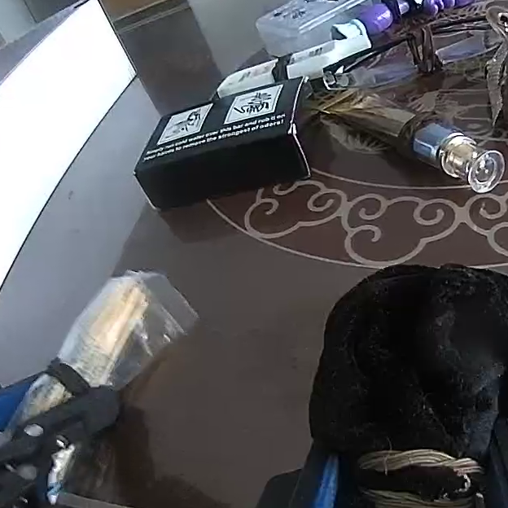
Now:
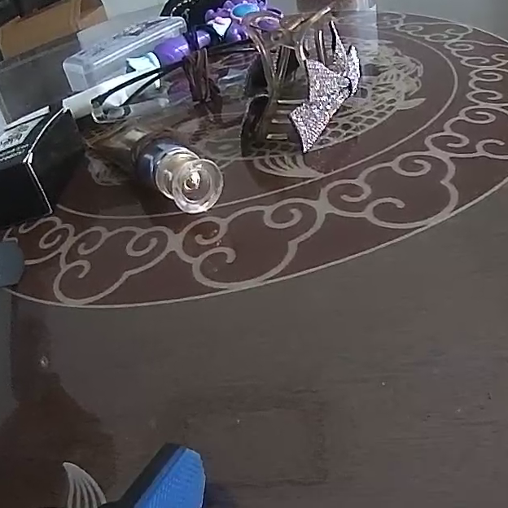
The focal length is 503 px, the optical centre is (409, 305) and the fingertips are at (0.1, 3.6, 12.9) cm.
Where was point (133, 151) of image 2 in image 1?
[401, 128]
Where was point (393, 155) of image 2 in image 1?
out of view
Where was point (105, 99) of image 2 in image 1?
[336, 68]
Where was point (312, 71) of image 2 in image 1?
out of view
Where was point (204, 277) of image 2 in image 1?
[501, 248]
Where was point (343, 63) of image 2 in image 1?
out of view
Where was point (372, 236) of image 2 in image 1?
out of view
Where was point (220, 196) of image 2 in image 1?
[500, 178]
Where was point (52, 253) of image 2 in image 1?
[329, 216]
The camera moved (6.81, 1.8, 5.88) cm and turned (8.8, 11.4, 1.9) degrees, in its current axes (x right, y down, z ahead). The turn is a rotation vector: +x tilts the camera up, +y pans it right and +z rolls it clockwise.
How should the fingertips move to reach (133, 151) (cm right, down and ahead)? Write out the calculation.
Match in image 1: (401, 128)
Lens distortion: too large to triangulate
Depth by eye ~ 20.1 cm
Right of the camera ~ -12.8 cm
Down from the camera ~ -7.2 cm
Offset = (right, down, depth) - fingertips = (-12.8, -7.2, 20.1) - (0.1, 3.6, 12.9) = (-12.9, -10.8, 7.2) cm
Would closing now pinch that exact spot? no
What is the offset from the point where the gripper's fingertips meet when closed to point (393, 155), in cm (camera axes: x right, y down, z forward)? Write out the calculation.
Match in image 1: out of view, so can't triangulate
Depth by eye ~ 21.2 cm
Right of the camera ~ -0.7 cm
Down from the camera ~ -6.5 cm
Offset = (right, down, depth) - fingertips = (-0.7, -6.5, 21.2) - (0.1, 3.6, 12.9) = (-0.8, -10.1, 8.3) cm
Would closing now pinch that exact spot? no
